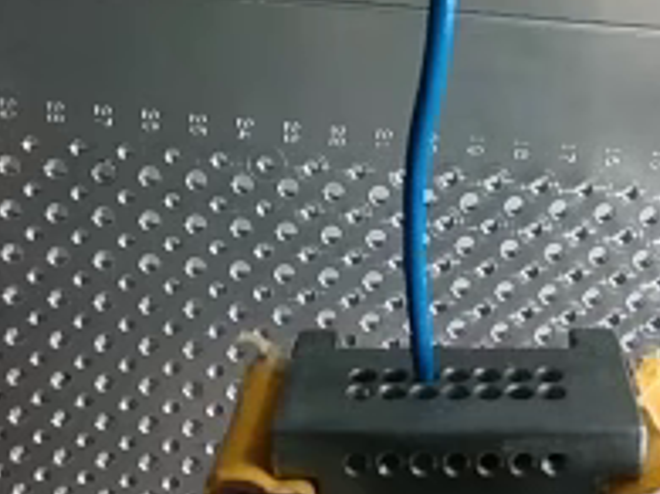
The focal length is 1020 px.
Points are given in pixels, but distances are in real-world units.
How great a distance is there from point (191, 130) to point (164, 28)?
4.3 cm

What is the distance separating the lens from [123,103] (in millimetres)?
447

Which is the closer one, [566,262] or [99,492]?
[566,262]

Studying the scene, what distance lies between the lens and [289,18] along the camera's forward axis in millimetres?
429

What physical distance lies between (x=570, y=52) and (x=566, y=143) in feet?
0.13

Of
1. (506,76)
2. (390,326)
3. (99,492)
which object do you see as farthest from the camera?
(99,492)

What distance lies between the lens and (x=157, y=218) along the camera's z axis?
46.4 centimetres

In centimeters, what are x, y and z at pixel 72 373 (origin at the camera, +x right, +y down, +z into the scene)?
(-11.8, 5.9, 48.8)

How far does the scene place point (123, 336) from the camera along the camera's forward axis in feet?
1.57

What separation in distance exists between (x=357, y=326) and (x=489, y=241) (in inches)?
2.85

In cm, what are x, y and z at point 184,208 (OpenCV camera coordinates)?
(-6.4, -1.7, 45.8)

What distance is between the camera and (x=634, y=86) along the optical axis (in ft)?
1.39

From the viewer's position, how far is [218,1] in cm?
43.0

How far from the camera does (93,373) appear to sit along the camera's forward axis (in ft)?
1.60

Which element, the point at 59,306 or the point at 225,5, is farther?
the point at 59,306

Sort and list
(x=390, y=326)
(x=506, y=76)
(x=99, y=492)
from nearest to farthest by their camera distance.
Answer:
(x=506, y=76), (x=390, y=326), (x=99, y=492)

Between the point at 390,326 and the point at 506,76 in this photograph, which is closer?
the point at 506,76

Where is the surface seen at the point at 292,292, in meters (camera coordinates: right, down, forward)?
(-0.017, 0.021, 0.465)

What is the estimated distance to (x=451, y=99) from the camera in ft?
1.42

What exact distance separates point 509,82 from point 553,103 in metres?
0.02

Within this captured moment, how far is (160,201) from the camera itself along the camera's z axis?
458 mm

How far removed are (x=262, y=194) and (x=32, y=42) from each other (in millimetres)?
113

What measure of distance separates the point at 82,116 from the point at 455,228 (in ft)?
0.55
